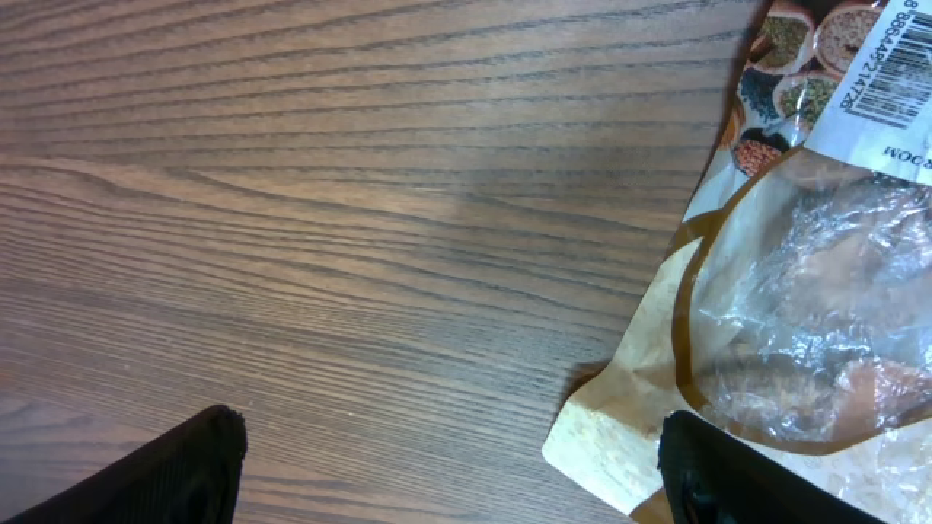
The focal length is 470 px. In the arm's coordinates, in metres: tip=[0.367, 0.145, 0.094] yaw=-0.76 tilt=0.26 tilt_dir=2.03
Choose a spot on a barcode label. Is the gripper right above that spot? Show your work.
Barcode label: pixel (884, 114)
Spot straight below the gripper: (524, 265)
Error right in the picture ~ 0.091 m
Error up in the picture ~ 0.060 m
Picture right, in the arm's axes = (cos(yaw), sin(yaw)) = (cos(-0.76), sin(-0.76)) = (0.725, -0.689)
Picture up, in the arm's axes = (-sin(yaw), cos(yaw)) = (0.689, 0.725)
Move = error right * picture right + error up * picture up = 0.091 * (0.725, -0.689) + 0.060 * (0.689, 0.725) = (0.107, -0.019) m
Goal = tip + move = (0.367, 0.145) + (0.107, -0.019) = (0.474, 0.126) m
Length of the move = sqrt(0.107**2 + (-0.019)**2) = 0.109 m
Lined up (within 0.02 m)? 0.109 >= 0.02, so no
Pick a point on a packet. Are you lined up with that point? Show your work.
Packet: pixel (778, 339)
Spot straight below the gripper: (524, 265)
Error right in the picture ~ 0.086 m
Error up in the picture ~ -0.011 m
Picture right, in the arm's axes = (cos(yaw), sin(yaw)) = (cos(-0.76), sin(-0.76)) = (0.725, -0.689)
Picture up, in the arm's axes = (-sin(yaw), cos(yaw)) = (0.689, 0.725)
Move = error right * picture right + error up * picture up = 0.086 * (0.725, -0.689) + (-0.011) * (0.689, 0.725) = (0.055, -0.067) m
Goal = tip + move = (0.367, 0.145) + (0.055, -0.067) = (0.422, 0.078) m
Length of the move = sqrt(0.055**2 + (-0.067)**2) = 0.087 m
Lined up (within 0.02 m)? 0.087 >= 0.02, so no
